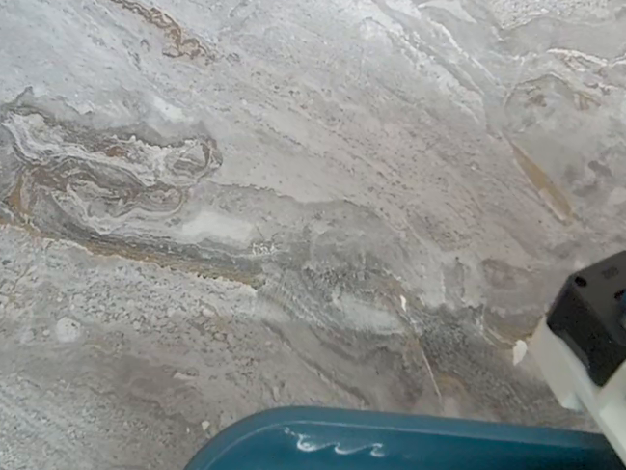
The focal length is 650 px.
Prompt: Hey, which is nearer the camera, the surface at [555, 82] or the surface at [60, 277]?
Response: The surface at [60, 277].

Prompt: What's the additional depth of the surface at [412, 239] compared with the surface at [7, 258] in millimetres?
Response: 60 millimetres.

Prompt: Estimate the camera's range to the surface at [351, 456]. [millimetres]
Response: 270 millimetres.

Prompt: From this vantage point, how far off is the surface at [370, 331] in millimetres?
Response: 308 millimetres.

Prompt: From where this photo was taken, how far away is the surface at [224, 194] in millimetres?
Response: 310 millimetres.

